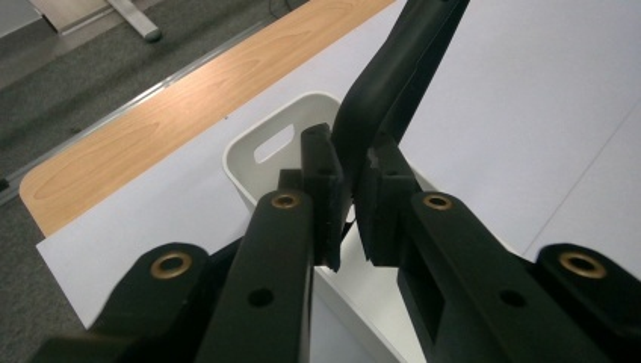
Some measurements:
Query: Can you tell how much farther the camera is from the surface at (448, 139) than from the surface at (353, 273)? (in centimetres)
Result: About 6.5 cm
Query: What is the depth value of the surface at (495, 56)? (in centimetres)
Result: About 39.5 cm
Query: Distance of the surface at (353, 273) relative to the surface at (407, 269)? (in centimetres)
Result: About 19.5 cm
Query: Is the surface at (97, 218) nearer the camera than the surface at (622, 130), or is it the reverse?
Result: The surface at (97, 218)
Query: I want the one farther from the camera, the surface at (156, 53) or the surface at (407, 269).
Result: The surface at (156, 53)
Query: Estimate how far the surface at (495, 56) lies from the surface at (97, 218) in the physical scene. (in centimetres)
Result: About 46.4 cm
